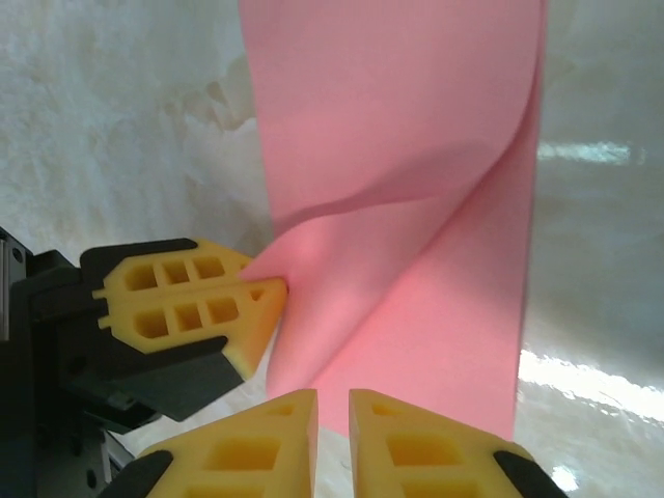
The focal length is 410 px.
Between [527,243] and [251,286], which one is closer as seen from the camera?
[527,243]

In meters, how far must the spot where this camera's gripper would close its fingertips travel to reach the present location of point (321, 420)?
0.088

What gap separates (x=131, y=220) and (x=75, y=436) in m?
0.154

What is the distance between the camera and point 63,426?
0.370 feet

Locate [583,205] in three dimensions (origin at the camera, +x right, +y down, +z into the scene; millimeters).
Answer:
(59, -11, 95)

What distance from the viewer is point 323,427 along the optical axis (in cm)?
17.4

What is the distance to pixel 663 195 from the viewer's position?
85 mm

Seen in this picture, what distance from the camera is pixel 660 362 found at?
0.092 meters

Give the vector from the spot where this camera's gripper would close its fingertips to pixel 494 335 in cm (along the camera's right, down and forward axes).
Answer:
(4.5, -1.2, 2.2)

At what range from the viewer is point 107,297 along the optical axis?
0.127m

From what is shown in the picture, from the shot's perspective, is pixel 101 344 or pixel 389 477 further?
pixel 101 344

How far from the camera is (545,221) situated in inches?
3.96

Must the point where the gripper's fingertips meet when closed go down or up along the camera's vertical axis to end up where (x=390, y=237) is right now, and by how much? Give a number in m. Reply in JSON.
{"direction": "up", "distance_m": 0.040}

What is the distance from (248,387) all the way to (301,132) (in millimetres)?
129

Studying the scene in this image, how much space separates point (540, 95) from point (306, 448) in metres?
0.092

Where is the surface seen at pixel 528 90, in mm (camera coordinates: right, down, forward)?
(47, -39, 96)

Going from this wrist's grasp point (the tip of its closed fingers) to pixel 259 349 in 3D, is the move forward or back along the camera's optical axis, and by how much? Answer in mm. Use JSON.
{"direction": "forward", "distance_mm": 45}

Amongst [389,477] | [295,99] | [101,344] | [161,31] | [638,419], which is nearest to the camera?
[389,477]

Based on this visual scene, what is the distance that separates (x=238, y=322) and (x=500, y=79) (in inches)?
4.08

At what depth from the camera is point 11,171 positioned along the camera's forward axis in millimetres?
377

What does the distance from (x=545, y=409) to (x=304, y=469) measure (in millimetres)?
80

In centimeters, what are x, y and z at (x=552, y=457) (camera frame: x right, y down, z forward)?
(6.2, 5.7, 11.3)

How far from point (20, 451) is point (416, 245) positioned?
0.391 feet

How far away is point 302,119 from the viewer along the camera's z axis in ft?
0.467

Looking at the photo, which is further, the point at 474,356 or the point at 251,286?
the point at 251,286

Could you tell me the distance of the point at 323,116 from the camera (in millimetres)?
136

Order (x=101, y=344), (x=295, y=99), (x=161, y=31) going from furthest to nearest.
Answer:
(x=161, y=31), (x=295, y=99), (x=101, y=344)
